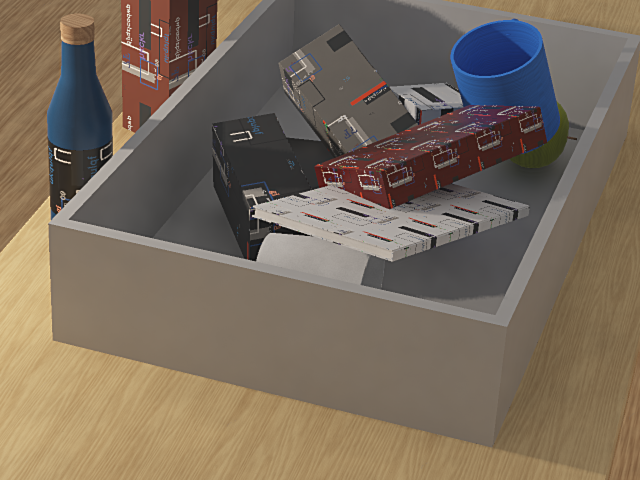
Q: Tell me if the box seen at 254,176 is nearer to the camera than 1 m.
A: No
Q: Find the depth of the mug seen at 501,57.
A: 1.8 m from the camera.
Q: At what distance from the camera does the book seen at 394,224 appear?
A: About 1.5 m.
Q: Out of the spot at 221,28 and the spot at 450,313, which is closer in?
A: It's the spot at 450,313.
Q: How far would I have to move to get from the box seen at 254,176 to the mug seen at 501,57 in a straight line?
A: Straight line: 0.3 m.
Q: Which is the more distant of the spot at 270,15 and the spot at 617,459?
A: The spot at 617,459 is further away.
